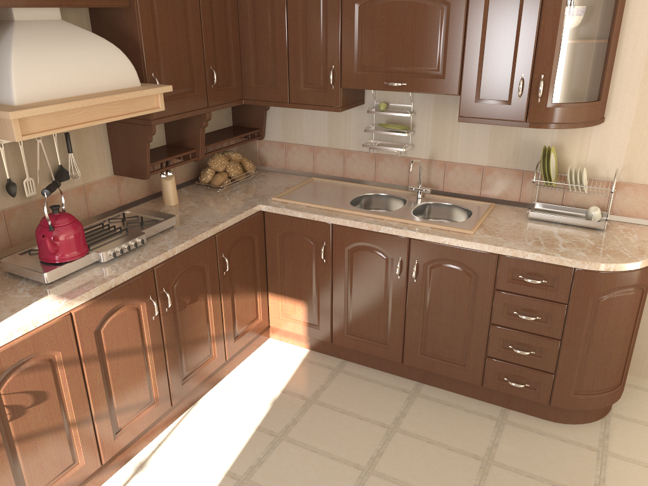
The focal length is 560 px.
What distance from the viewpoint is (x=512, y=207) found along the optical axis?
2.88 meters

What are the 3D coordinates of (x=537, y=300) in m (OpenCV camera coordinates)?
(0.92, 0.25, 2.41)

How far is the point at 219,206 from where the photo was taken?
291cm

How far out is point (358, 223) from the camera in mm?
2696

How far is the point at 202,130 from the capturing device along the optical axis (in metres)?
2.94

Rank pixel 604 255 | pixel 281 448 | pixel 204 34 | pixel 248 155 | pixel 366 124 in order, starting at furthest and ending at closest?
pixel 248 155
pixel 366 124
pixel 204 34
pixel 281 448
pixel 604 255

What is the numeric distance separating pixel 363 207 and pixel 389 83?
721 mm

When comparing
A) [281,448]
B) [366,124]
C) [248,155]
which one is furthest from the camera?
[248,155]

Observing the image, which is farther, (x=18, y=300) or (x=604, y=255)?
(x=604, y=255)

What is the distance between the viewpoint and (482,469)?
2.34m

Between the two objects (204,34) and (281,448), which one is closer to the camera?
(281,448)

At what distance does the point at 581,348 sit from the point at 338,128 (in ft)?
5.67

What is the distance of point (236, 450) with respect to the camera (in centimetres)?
245

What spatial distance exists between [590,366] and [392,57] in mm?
1654

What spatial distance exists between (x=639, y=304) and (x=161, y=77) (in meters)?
2.33

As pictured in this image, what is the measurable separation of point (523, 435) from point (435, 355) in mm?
525

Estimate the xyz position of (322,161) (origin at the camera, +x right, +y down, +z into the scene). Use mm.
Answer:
(-9, -491, 3360)

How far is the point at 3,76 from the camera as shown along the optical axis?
6.25ft

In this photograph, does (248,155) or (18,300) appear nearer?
(18,300)

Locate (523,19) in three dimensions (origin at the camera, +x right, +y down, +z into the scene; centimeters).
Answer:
(83, -93, 233)

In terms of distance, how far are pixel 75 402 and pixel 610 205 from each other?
8.09 ft

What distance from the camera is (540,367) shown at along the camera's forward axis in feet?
8.25

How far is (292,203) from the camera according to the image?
295cm
